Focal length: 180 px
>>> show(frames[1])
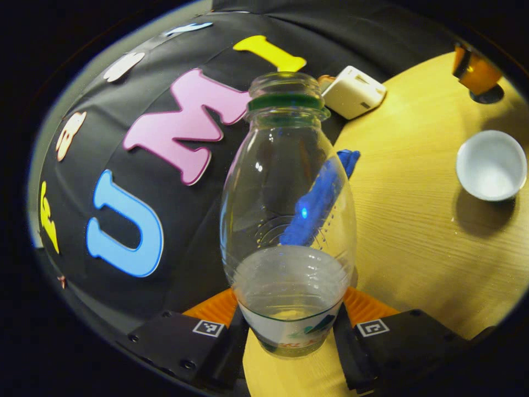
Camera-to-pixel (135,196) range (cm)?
42.2 cm.
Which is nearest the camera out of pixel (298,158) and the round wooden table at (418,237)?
Pixel (298,158).
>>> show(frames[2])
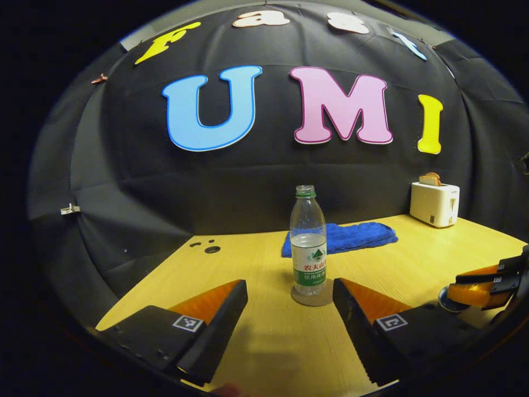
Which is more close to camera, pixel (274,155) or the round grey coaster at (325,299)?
The round grey coaster at (325,299).
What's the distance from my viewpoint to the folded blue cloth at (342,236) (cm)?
44.7 cm.
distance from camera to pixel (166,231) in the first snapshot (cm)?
45.4 cm.
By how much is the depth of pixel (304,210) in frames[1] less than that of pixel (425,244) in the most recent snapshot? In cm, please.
24.2 cm.
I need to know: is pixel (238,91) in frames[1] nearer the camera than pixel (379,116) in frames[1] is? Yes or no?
No.
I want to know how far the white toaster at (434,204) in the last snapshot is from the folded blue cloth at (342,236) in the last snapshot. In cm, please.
36.9 cm.
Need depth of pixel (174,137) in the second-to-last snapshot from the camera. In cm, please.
43.5 cm.
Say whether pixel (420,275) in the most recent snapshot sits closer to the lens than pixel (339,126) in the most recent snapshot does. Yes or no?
Yes.
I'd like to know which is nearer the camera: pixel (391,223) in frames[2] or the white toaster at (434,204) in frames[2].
The white toaster at (434,204) in frames[2].
